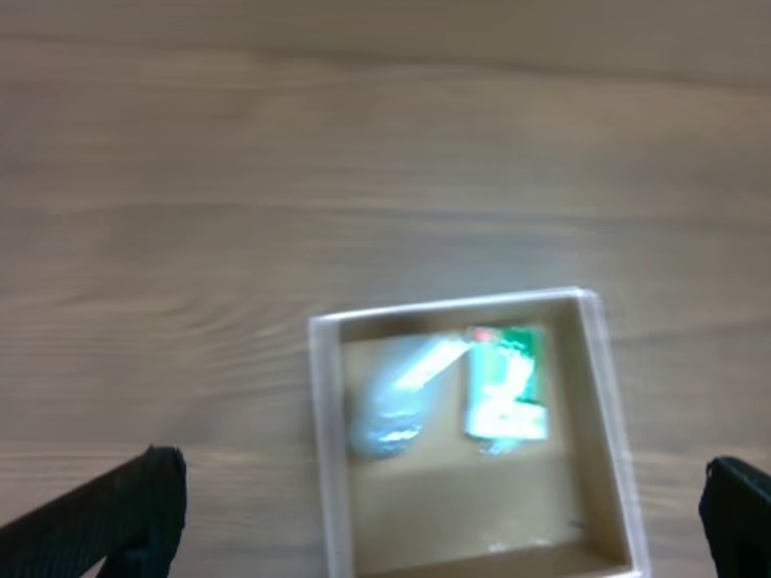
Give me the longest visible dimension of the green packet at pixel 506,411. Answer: Approx. 93 mm
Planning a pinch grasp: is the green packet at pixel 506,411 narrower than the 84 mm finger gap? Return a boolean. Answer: True
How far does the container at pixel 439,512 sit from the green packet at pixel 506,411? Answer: Approx. 97 mm
